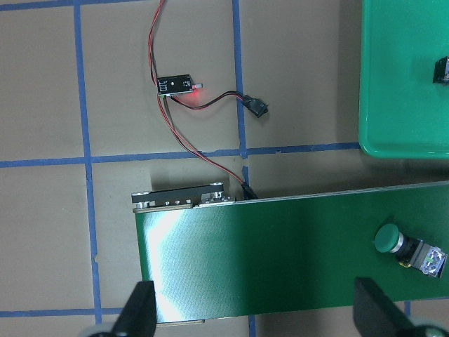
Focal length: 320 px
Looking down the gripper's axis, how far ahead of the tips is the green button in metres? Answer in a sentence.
The green button lies ahead of the gripper tips, along the gripper axis, by 0.250 m.

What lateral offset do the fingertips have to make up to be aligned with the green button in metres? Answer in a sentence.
Measured left/right from the fingertips, the green button sits 0.194 m right.

